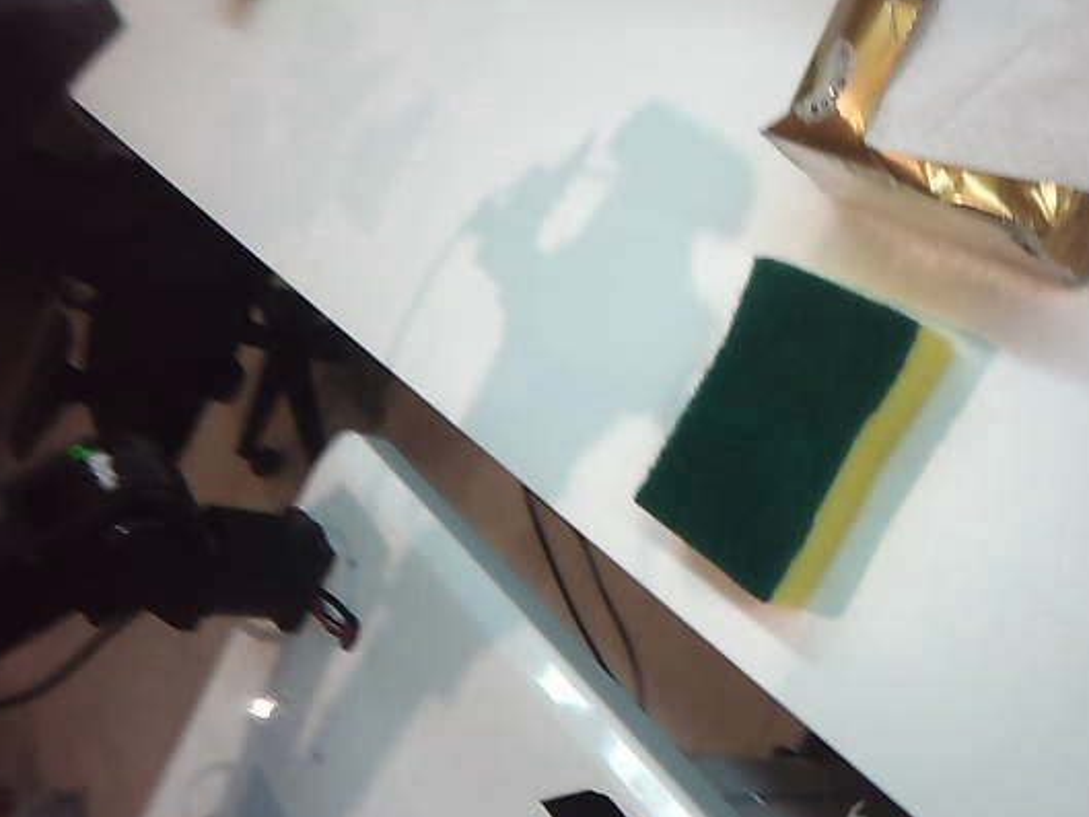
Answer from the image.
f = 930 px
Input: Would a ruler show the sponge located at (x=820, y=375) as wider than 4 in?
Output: no
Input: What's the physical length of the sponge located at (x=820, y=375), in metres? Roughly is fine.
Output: 0.10 m
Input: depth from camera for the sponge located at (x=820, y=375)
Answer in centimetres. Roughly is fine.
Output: 30 cm
